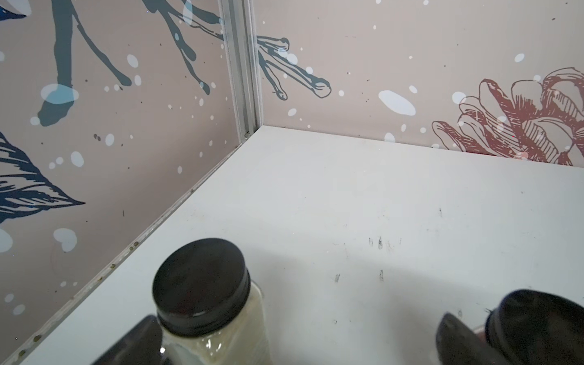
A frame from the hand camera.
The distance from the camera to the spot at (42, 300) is 27.7 cm.
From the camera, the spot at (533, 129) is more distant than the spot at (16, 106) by 17.2 cm.
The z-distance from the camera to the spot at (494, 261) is 25.7 cm.
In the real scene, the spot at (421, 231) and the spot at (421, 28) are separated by 28.4 cm, point to point.
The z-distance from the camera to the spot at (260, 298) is 14.9 cm.
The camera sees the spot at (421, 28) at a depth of 39.1 cm.
